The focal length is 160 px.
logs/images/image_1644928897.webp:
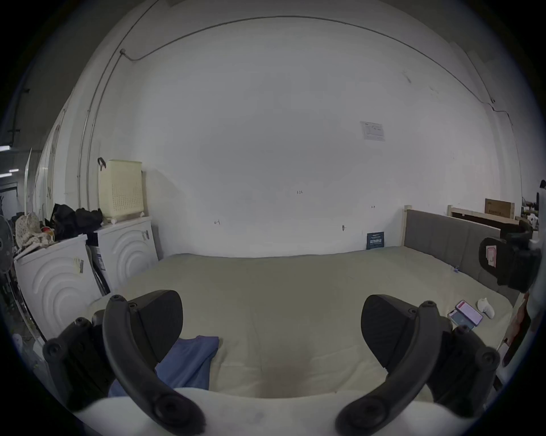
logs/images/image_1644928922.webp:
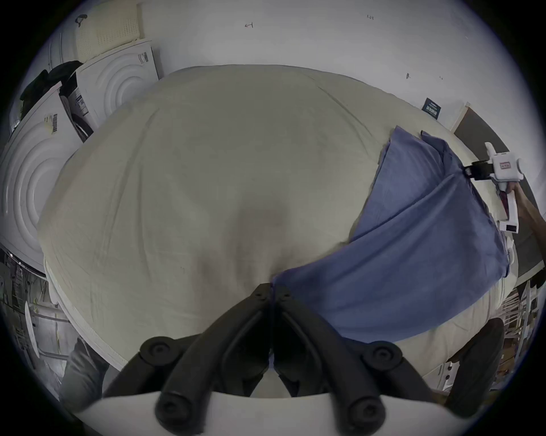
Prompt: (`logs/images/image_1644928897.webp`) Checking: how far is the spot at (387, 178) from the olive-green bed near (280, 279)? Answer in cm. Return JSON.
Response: {"estimate_cm": 116.7}

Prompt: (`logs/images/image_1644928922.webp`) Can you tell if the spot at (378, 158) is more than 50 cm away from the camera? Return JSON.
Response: {"estimate": false}

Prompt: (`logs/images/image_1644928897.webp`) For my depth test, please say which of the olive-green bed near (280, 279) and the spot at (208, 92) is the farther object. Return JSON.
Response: {"estimate": "spot at (208, 92)"}

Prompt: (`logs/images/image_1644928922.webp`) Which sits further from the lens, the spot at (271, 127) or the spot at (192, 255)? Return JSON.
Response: {"estimate": "spot at (271, 127)"}

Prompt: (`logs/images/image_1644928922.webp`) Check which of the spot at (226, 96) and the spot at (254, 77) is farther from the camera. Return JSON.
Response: {"estimate": "spot at (254, 77)"}

